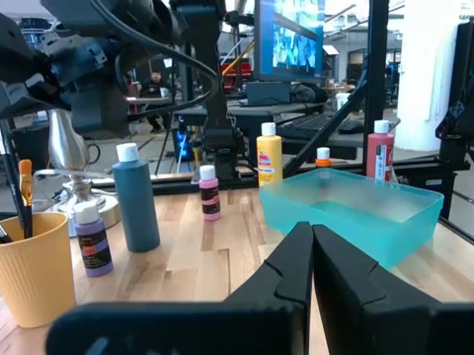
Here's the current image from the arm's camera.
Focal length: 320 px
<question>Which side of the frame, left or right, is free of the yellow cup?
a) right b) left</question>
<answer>a)</answer>
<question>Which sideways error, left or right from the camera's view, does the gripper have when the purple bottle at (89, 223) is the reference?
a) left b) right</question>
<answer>b)</answer>
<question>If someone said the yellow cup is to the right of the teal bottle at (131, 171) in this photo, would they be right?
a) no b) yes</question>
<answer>a)</answer>
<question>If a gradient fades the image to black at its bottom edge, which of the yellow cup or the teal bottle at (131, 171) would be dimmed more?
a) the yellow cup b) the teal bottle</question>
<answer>a)</answer>
